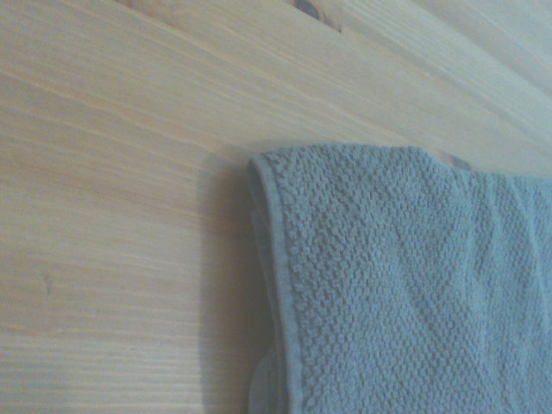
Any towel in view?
Yes.
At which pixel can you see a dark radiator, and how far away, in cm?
Not in view.
